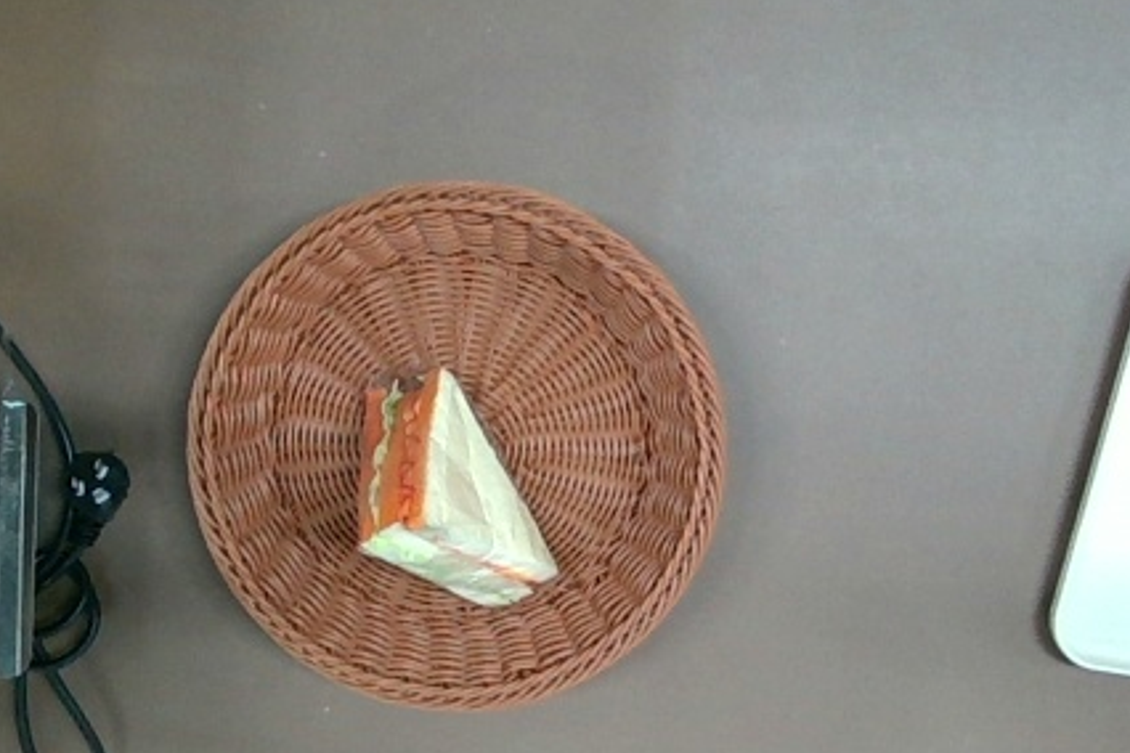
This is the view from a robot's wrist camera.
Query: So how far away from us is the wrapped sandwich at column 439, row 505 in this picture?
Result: Approximately 49.9 centimeters
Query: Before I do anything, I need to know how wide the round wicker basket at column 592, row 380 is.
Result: Approximately 29.0 centimeters
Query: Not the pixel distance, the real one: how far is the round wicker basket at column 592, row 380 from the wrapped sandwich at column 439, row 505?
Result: Approximately 14.0 centimeters
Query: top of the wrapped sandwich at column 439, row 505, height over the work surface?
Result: Approximately 13.2 centimeters
